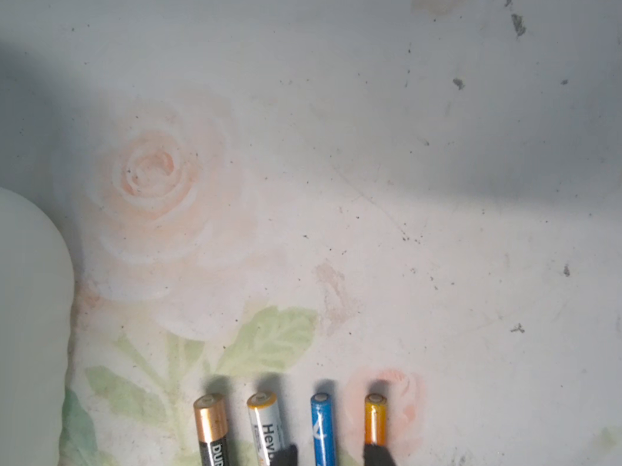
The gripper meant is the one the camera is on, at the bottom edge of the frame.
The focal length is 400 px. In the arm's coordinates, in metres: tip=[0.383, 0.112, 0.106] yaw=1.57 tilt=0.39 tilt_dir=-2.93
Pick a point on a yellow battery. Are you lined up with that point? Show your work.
Yellow battery: pixel (376, 402)
Where the gripper would land: (336, 331)
Offset right in the picture ≈ 0.019 m
Offset up in the picture ≈ -0.029 m
Picture right, in the arm's axes = (cos(yaw), sin(yaw)) = (cos(1.57), sin(1.57)) = (0.001, 1.000)
Picture up, in the arm's axes = (-sin(yaw), cos(yaw)) = (-1.000, 0.001)
Move = offset right × picture right + offset up × picture up = 0.019 × (0.001, 1.000) + (-0.029) × (-1.000, 0.001) = (0.029, 0.019) m
New position = tip + move = (0.383, 0.112) + (0.029, 0.019) = (0.412, 0.131) m
Distance to move = √(0.029² + 0.019²) = 0.035 m
Lined up (within 0.02 m)? 0.035 ≥ 0.02, so no
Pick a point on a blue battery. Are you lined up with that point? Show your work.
Blue battery: pixel (321, 399)
Where the gripper would land: (336, 331)
Offset right in the picture ≈ -0.007 m
Offset up in the picture ≈ -0.028 m
Picture right, in the arm's axes = (cos(yaw), sin(yaw)) = (cos(1.57), sin(1.57)) = (0.001, 1.000)
Picture up, in the arm's axes = (-sin(yaw), cos(yaw)) = (-1.000, 0.001)
Move = offset right × picture right + offset up × picture up = -0.007 × (0.001, 1.000) + (-0.028) × (-1.000, 0.001) = (0.028, -0.007) m
New position = tip + move = (0.383, 0.112) + (0.028, -0.007) = (0.411, 0.105) m
Distance to move = √(0.028² + (-0.007)²) = 0.029 m
Lined up (within 0.02 m)? 0.029 ≥ 0.02, so no
